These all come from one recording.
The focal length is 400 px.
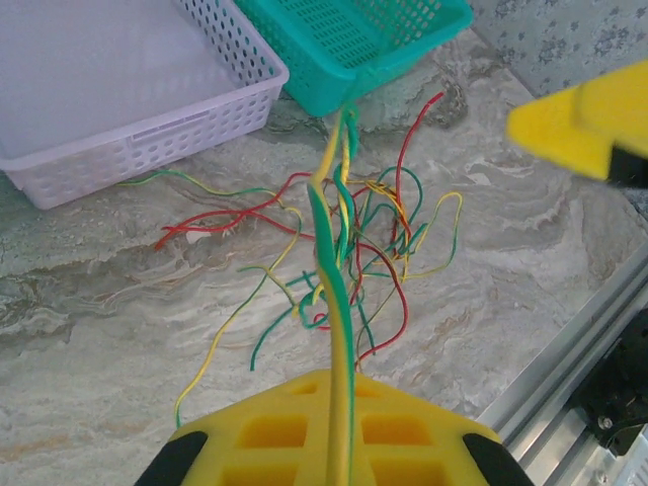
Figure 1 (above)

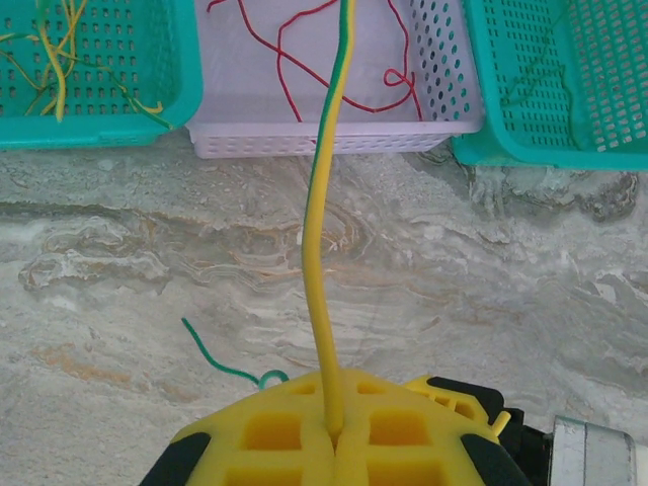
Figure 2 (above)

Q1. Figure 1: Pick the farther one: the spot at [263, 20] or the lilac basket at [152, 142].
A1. spot at [263, 20]

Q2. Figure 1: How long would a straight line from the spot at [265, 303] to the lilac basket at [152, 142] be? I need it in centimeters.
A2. 17.2

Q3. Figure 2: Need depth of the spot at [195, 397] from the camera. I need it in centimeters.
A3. 31.6

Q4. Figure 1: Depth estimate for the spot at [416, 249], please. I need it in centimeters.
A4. 44.1

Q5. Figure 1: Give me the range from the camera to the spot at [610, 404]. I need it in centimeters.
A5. 41.5

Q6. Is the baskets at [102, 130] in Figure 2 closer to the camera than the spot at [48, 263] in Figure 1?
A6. Yes

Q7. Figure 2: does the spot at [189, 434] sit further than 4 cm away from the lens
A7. Yes

